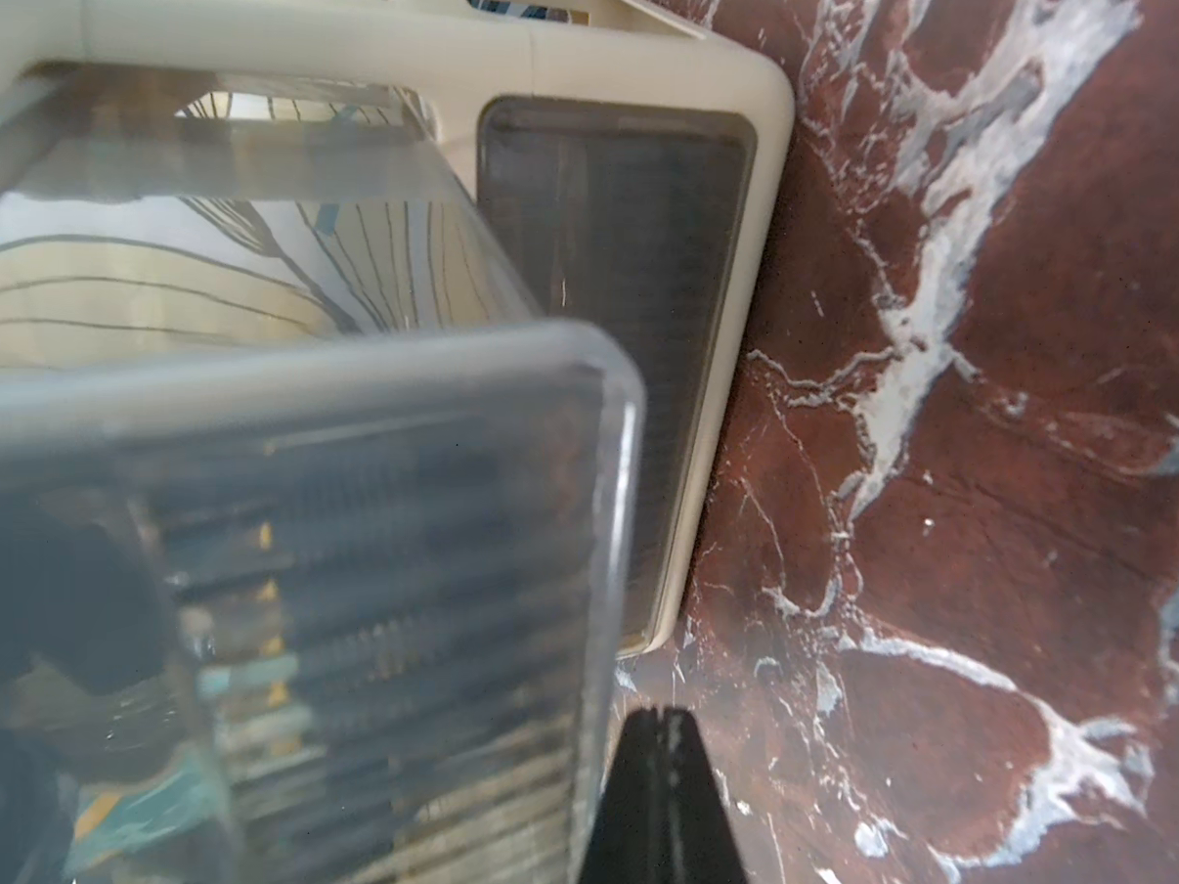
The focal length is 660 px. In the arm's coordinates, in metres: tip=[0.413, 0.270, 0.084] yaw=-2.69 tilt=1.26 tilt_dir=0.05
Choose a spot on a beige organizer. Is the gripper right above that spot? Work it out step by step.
Beige organizer: pixel (646, 53)
Spot straight below the gripper: (1018, 661)
Gap right in the picture ≈ -0.056 m
Gap up in the picture ≈ 0.109 m
Picture right, in the arm's axes = (cos(yaw), sin(yaw)) = (cos(-2.69), sin(-2.69)) = (-0.900, -0.436)
Picture up, in the arm's axes = (-sin(yaw), cos(yaw)) = (0.436, -0.900)
Move = gap right × picture right + gap up × picture up = -0.056 × (-0.900, -0.436) + 0.109 × (0.436, -0.900) = (0.098, -0.074) m
Goal = tip + move = (0.413, 0.270) + (0.098, -0.074) = (0.511, 0.196) m
Length of the move = √(0.098² + (-0.074)²) = 0.123 m
Lined up (within 0.02 m)? 0.123 ≥ 0.02, so no
